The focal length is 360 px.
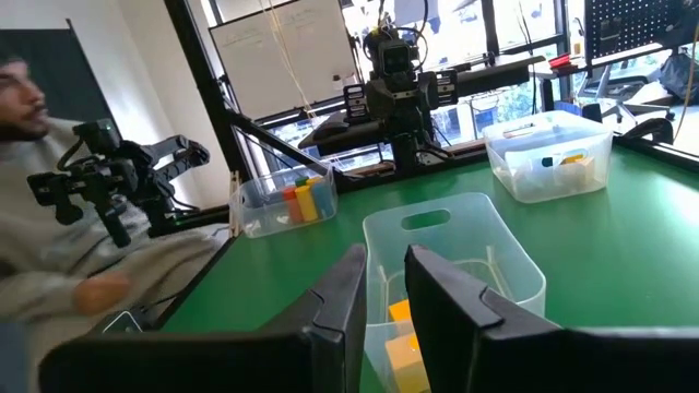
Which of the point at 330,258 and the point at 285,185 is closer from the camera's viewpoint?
the point at 330,258

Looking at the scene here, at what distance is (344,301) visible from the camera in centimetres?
6.9

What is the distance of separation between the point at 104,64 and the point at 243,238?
2576mm

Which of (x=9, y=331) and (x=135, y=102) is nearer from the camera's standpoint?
(x=9, y=331)

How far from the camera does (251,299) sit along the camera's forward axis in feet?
1.532

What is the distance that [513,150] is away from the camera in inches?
25.20

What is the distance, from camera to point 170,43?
2870 millimetres

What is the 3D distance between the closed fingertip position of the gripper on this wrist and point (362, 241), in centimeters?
43.5

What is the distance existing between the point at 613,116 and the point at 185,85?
348.1cm

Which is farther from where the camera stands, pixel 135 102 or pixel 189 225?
pixel 135 102

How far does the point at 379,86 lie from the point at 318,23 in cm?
262.4

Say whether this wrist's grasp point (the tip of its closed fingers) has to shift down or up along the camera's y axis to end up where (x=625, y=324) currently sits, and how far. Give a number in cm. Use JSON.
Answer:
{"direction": "down", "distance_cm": 8.3}

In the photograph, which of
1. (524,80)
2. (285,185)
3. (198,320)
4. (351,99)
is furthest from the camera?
(524,80)

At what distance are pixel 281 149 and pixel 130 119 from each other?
2451 mm

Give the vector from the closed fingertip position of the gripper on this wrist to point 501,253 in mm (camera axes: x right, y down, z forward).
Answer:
(132, 37, 240)

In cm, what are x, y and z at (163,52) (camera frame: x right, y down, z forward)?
(-159.2, -118.7, 289.8)

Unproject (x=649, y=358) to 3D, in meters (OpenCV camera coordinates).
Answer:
(0.030, 0.016, 0.036)

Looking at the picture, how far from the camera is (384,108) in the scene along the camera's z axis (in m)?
0.540

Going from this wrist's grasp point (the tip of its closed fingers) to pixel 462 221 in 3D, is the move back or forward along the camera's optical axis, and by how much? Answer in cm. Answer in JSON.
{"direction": "forward", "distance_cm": 29.2}

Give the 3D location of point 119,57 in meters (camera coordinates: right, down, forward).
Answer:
(-1.770, -1.045, 2.625)

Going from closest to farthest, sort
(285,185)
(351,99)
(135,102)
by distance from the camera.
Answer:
(351,99), (285,185), (135,102)

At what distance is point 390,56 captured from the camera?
563mm

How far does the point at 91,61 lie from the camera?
2.364 meters

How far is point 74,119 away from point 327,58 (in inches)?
70.67

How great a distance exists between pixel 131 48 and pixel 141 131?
0.681m

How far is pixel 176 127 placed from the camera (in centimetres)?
310.4

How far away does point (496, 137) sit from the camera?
64.4cm
